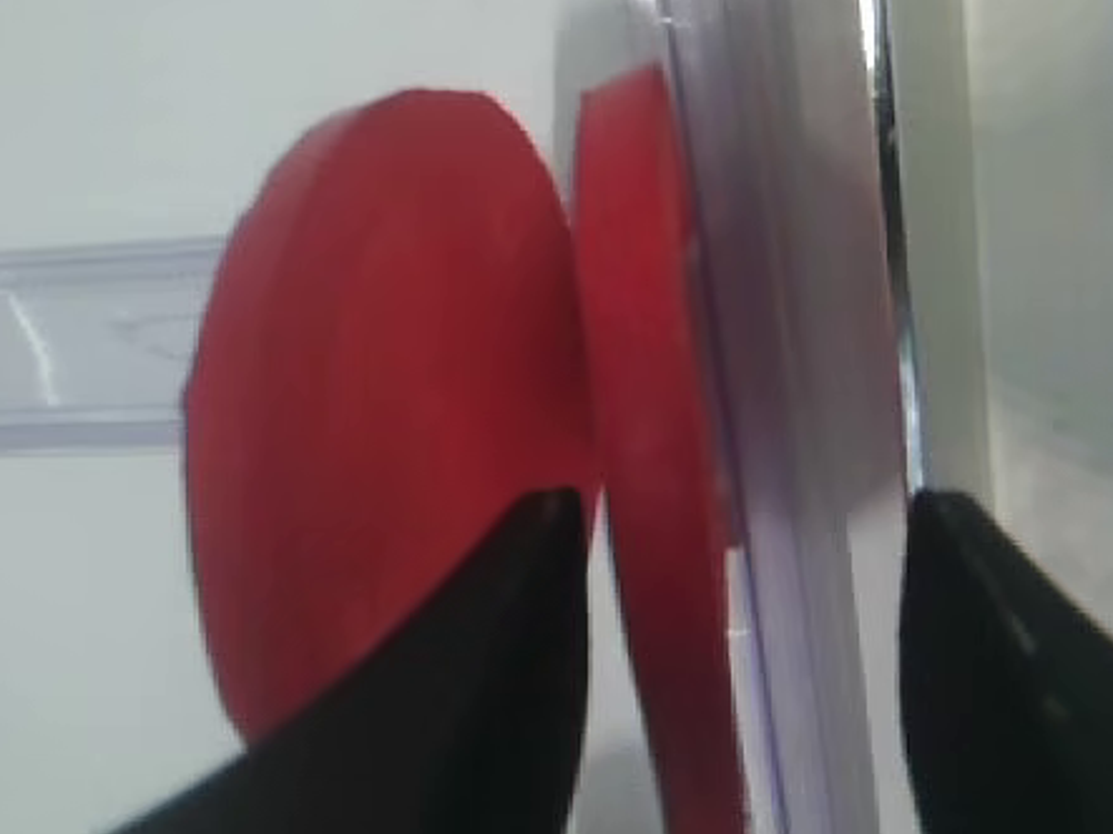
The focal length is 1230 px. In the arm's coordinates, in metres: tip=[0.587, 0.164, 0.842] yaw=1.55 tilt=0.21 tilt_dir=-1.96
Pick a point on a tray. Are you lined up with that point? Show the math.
Tray: pixel (777, 365)
Spot straight below the gripper: (744, 539)
Error right in the image: about -0.006 m (measured parallel to the ground, though from here the point appears right of the landing spot)
Error up in the image: about -0.005 m (measured parallel to the ground, though from here the point appears above the landing spot)
Image right, in the arm's axes = (cos(yaw), sin(yaw)) = (cos(1.55), sin(1.55)) = (0.021, 1.000)
Image up, in the arm's axes = (-sin(yaw), cos(yaw)) = (-1.000, 0.021)
Move = error right * image right + error up * image up = -0.006 * (0.021, 1.000) + (-0.005) * (-1.000, 0.021) = (0.005, -0.006) m
Goal = tip + move = (0.587, 0.164) + (0.005, -0.006) = (0.592, 0.158) m
Length of the move = sqrt(0.005^2 + (-0.006)^2) = 0.008 m
Lined up (within 0.02 m)? 0.008 < 0.02, so yes
